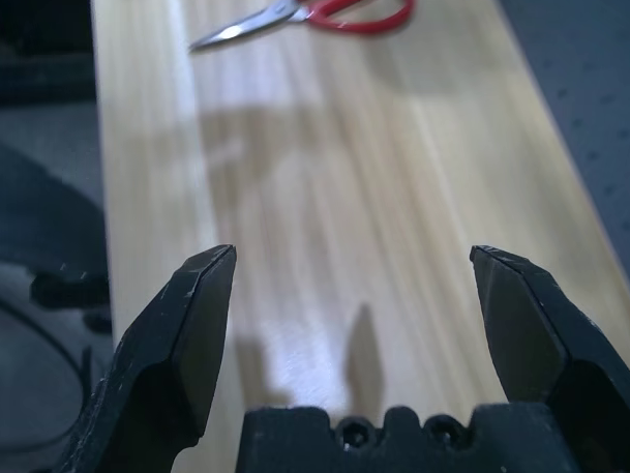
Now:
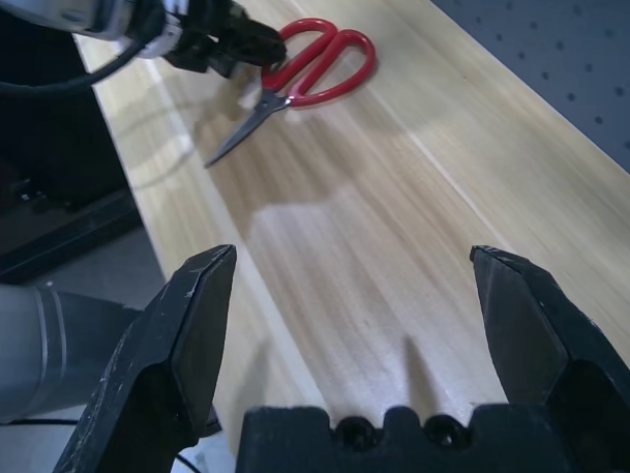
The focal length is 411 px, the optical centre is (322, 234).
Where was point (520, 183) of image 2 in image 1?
[499, 188]
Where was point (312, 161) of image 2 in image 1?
[309, 90]
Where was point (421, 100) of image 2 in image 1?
[437, 72]
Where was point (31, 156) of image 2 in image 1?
out of view
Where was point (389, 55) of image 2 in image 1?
[425, 13]
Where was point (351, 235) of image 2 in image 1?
[323, 178]
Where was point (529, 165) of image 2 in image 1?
[513, 173]
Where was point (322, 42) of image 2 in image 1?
out of view
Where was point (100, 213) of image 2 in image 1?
[56, 69]
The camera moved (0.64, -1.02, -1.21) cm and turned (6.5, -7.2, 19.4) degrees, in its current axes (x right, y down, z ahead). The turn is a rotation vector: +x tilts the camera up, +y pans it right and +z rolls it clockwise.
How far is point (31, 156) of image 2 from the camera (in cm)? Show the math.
In image 1: out of view, so can't triangulate
Depth ≈ 82.9 cm
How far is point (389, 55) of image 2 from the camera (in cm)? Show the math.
In image 1: (425, 13)
Lens distortion: small
Without the rotation = (425, 13) rotated by (-6.5, 7.2, -19.4) degrees = (403, 35)
Parallax in y = 35 - 55 = -20 px
Pixels from centre = 35 - 234 = -199 px
Depth = (focal length · move down - pixels from centre · move ahead) / parallax = (411 · (-1.02) - (-199) · (-1.21)) / (-20) = (-419.22 - 240.79) / (-20) = -660.01 / (-20) = 33.0 cm
